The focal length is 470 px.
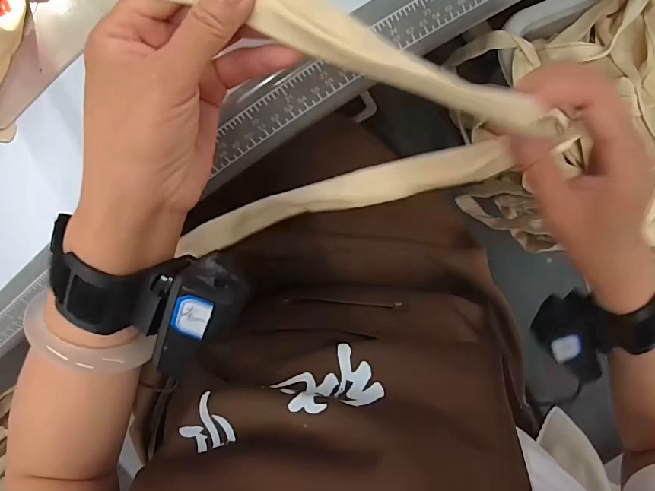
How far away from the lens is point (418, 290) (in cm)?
39.6

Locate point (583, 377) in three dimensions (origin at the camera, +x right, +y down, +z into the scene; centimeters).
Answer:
(17.1, 8.3, 26.8)

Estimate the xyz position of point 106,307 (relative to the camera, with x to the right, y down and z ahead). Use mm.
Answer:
(-99, 28, 193)

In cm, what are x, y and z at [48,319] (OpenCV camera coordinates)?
(-14.2, 3.7, 20.8)

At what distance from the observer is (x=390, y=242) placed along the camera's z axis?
42.2 centimetres

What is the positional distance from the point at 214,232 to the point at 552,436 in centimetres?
53.2

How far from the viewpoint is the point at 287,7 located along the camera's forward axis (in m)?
0.162

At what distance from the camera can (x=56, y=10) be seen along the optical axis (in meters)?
0.269

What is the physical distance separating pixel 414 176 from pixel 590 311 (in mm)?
133

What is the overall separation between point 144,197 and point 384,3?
0.180 meters

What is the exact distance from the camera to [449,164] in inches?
9.53

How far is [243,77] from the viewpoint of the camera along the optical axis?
0.201 m

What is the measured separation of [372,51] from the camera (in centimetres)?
16.8

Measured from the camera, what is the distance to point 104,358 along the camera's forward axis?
0.739 ft

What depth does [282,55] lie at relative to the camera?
0.610ft
